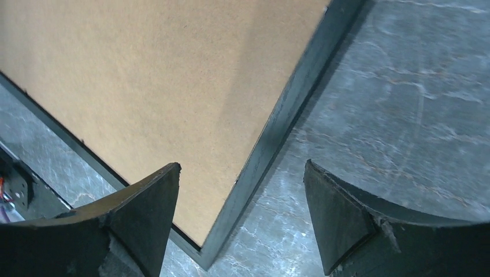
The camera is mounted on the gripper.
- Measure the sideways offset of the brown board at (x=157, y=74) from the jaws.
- left 2.9 inches
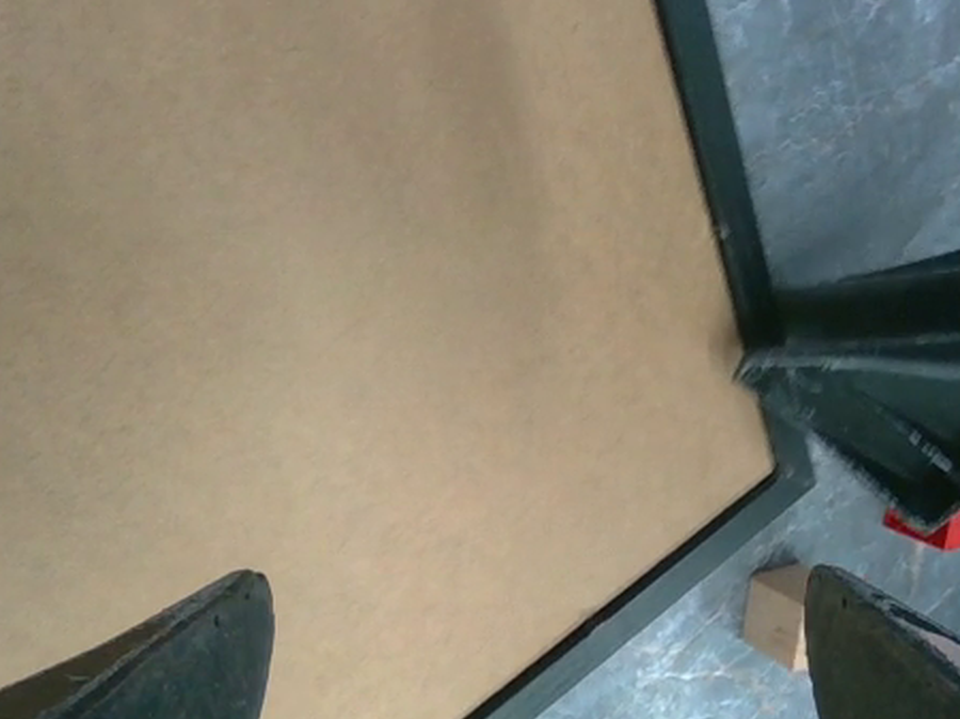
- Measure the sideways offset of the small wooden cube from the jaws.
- right 3.7 inches
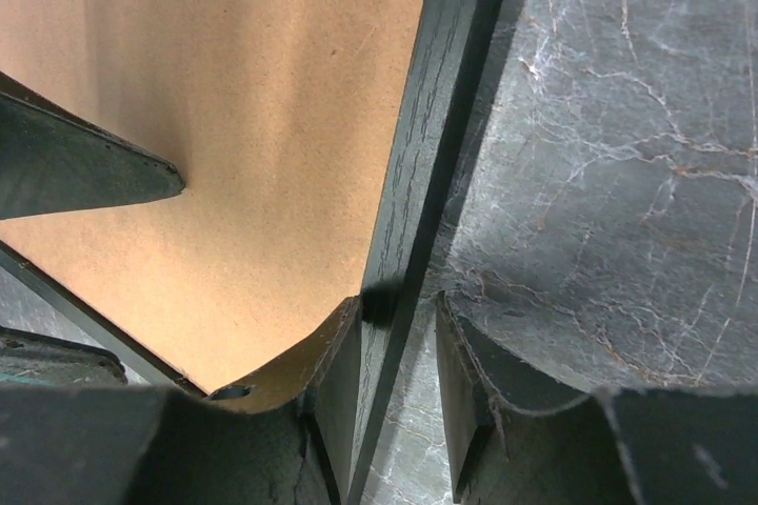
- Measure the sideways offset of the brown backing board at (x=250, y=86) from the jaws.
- left 2.1 inches
